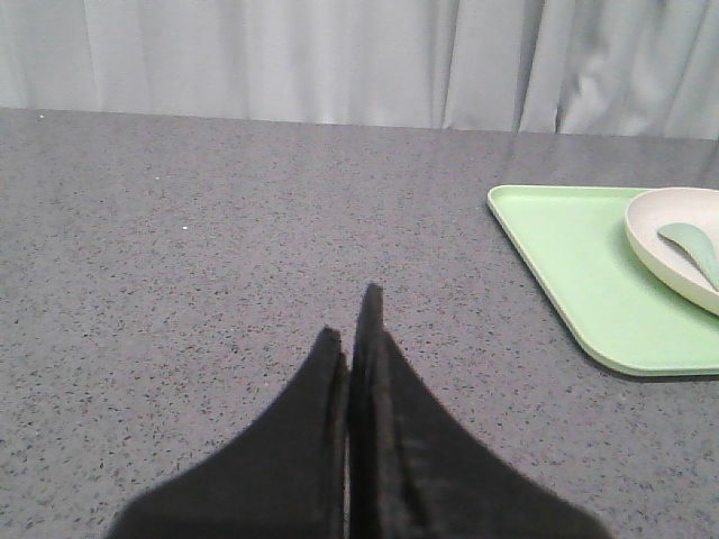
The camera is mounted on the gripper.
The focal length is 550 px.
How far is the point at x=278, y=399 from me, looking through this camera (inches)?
Maybe 4 inches.
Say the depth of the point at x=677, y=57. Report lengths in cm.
Maybe 74 centimetres.
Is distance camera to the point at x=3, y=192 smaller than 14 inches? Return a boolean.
false
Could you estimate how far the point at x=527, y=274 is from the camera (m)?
It's about 0.46 metres away.
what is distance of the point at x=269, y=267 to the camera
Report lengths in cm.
44 centimetres from the camera.
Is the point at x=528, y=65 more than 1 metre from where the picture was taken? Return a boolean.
false
